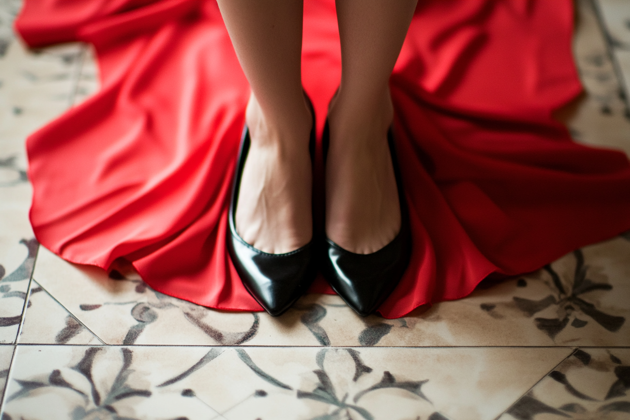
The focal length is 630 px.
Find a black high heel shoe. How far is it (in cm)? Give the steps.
Location: (263, 266)
Edge pixels: (246, 126), (276, 315)
Apparent size = sqrt((276 - 246)^2 + (315 - 126)^2) = 191 px
True size: about 19.0 cm
Distance = focal length * true size / apparent size = 630 * 19.0 / 191 = 62.7 cm
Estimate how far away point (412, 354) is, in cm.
62.0
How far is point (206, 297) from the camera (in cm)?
63.9
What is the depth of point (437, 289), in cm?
65.4
